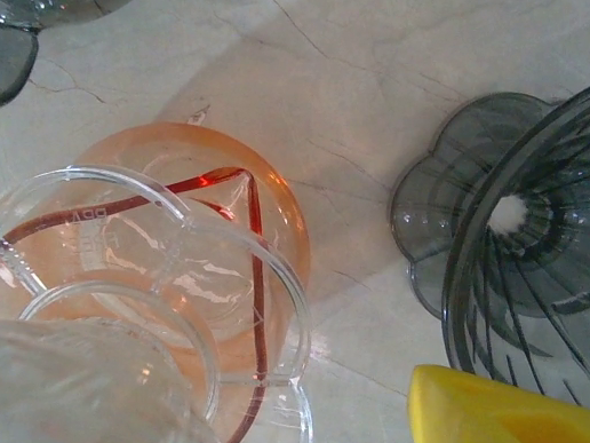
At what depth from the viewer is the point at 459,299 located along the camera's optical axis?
0.11 metres

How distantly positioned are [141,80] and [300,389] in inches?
5.77

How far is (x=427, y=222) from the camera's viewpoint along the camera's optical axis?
0.579 feet

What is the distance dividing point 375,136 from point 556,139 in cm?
8.3

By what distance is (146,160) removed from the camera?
0.17 meters

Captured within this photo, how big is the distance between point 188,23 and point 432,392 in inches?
5.84

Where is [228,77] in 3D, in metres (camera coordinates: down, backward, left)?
(-0.055, -0.171, 0.026)

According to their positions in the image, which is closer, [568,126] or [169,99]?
[568,126]

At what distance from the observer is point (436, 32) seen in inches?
6.70

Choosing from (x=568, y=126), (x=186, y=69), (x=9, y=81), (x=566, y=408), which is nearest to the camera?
(x=566, y=408)

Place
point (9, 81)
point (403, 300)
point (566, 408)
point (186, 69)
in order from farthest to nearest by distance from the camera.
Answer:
point (403, 300)
point (186, 69)
point (9, 81)
point (566, 408)

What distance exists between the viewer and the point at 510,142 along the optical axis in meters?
0.17

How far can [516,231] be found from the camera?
0.19 meters

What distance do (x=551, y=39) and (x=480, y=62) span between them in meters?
0.03

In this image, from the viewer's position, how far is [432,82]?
0.17 meters

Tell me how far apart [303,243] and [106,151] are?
8.8cm

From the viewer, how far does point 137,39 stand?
166 mm

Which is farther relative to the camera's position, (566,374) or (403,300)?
(403,300)

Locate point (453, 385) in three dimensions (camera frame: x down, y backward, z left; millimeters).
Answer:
(29, -81, -28)

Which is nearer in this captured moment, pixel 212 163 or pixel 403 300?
pixel 212 163

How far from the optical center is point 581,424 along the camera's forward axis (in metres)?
0.07

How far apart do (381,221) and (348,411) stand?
91 millimetres

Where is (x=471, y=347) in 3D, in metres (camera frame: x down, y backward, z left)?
(0.032, -0.118, -0.045)
